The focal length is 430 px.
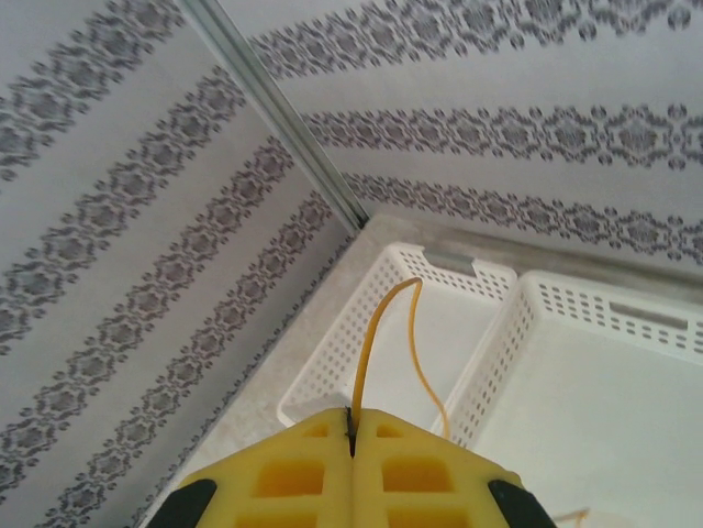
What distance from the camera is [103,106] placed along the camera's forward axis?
557 mm

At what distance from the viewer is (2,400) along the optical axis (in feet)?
1.854

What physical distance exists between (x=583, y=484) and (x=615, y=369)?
127 millimetres

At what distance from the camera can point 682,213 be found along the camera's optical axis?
0.419 m

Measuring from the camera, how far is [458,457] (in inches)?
2.76

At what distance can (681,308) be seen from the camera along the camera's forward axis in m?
0.396

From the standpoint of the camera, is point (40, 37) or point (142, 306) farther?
point (142, 306)

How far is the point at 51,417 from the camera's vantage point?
610mm

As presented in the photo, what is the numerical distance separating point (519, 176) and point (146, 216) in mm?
514

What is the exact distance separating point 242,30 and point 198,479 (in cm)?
67.6

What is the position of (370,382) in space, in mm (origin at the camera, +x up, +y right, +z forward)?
(-161, 27, 615)

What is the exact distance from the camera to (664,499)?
0.384 meters

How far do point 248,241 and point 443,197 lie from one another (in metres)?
0.337

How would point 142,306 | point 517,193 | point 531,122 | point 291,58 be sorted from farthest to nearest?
point 142,306 → point 291,58 → point 517,193 → point 531,122

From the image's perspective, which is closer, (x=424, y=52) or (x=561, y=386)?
(x=424, y=52)

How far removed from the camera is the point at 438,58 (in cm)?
44.7

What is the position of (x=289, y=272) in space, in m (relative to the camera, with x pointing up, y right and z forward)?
(-0.007, -0.119, 0.824)

